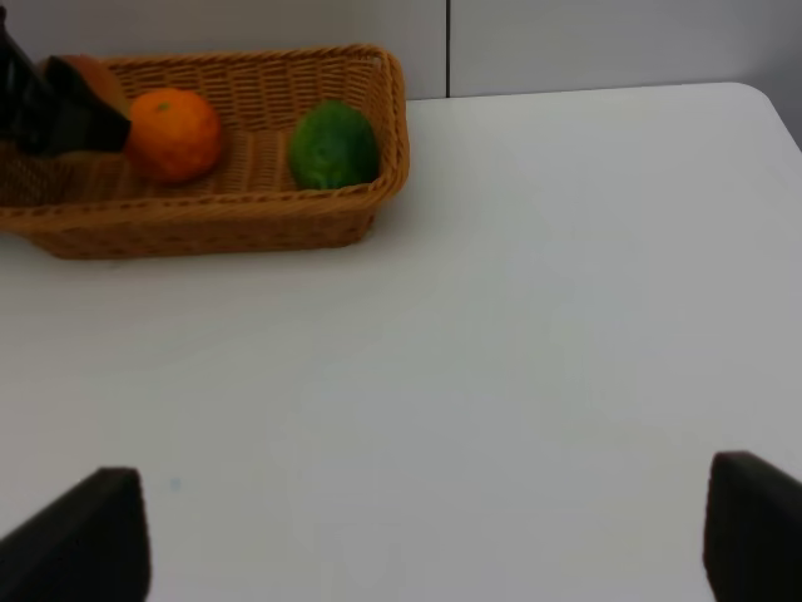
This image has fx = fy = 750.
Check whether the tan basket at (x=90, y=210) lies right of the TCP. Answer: nope
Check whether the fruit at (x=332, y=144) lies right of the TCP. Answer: nope
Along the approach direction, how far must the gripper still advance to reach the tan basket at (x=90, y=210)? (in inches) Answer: Approximately 14.5 inches.
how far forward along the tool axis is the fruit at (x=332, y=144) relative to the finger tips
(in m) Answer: Still 0.415 meters.
